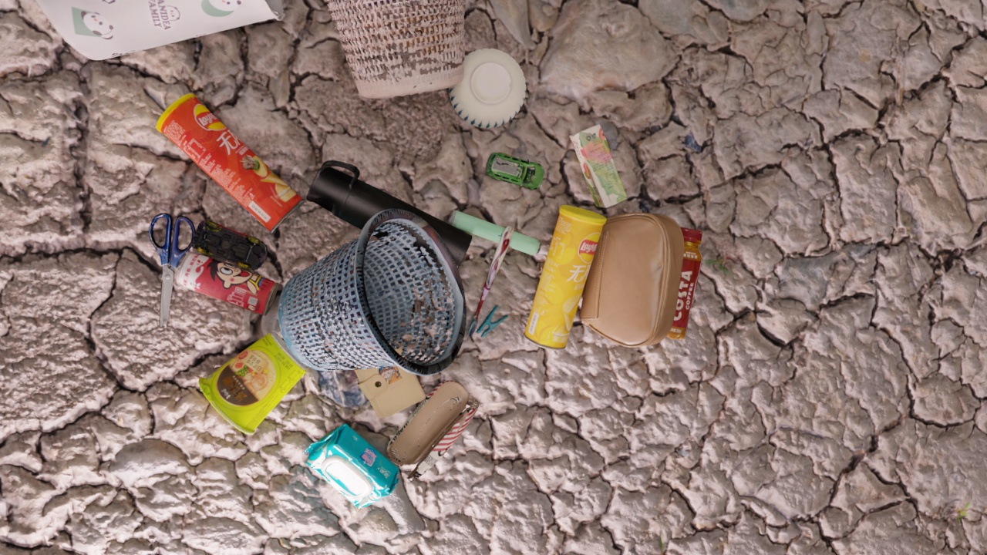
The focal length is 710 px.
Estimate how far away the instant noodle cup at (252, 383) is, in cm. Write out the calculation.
Opposite edges: (218, 413), (290, 355)
Real size ≈ 13.6 cm
Apparent size = √((290 - 218)² + (413 - 355)²) = 92 px
Distance = focal length · real size / apparent size = 710 · 13.6 / 92 = 105.0 cm
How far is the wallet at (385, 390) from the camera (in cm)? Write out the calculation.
Opposite edges: (361, 391), (424, 392)
Real size ≈ 9.9 cm
Apparent size = √((424 - 361)² + (392 - 391)²) = 63 px
Distance = focal length · real size / apparent size = 710 · 9.9 / 63 = 111.6 cm
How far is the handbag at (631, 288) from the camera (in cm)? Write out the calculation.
Opposite edges: (630, 213), (629, 347)
Real size ≈ 20.6 cm
Apparent size = √((630 - 629)² + (347 - 213)²) = 134 px
Distance = focal length · real size / apparent size = 710 · 20.6 / 134 = 109.1 cm
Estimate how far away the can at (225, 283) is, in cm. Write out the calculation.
Opposite edges: (178, 266), (272, 299)
Real size ≈ 14.6 cm
Apparent size = √((272 - 178)² + (299 - 266)²) = 100 px
Distance = focal length · real size / apparent size = 710 · 14.6 / 100 = 103.7 cm
